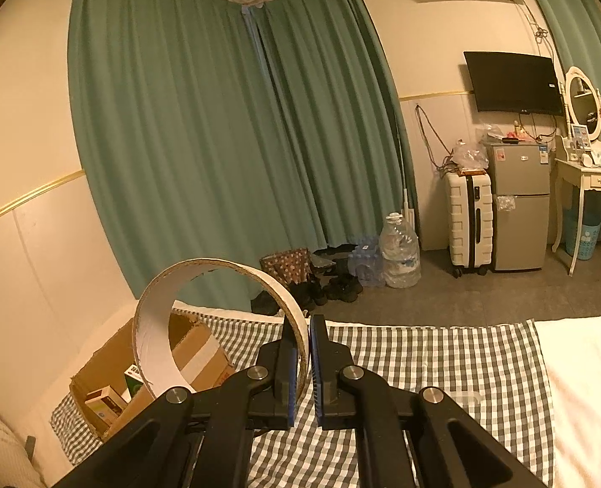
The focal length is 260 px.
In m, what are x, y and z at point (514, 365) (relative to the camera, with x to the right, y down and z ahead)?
(0.330, 0.183, 0.265)

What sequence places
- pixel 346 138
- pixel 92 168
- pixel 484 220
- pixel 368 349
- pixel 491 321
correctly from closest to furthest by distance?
1. pixel 368 349
2. pixel 92 168
3. pixel 491 321
4. pixel 484 220
5. pixel 346 138

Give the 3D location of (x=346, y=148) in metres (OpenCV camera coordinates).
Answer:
(0.351, -0.729, 1.876)

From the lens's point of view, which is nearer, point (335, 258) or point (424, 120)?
point (424, 120)

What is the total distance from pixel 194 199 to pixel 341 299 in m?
1.031

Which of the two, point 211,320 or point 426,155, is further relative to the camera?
point 426,155

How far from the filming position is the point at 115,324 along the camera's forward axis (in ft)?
2.343

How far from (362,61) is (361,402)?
2043 mm

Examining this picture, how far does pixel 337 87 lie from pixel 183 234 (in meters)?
1.501

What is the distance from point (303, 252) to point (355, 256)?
44.1 centimetres

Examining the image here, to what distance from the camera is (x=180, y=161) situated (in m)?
1.141

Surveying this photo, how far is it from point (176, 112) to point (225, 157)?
1.375 feet

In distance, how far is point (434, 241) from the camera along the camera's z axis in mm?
1798

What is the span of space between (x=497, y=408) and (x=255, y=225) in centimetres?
161.4

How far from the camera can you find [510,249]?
1187 millimetres

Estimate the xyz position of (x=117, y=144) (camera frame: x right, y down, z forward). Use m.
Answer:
(-0.767, -0.428, 0.837)

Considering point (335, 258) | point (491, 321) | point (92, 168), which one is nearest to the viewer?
point (92, 168)

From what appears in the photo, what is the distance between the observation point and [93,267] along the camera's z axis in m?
0.713

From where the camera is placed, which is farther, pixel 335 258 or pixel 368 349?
pixel 335 258

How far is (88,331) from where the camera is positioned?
2.146 feet

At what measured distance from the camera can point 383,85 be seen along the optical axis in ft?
4.994

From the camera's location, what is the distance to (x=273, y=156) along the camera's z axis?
1.842 metres

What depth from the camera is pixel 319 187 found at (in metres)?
2.085
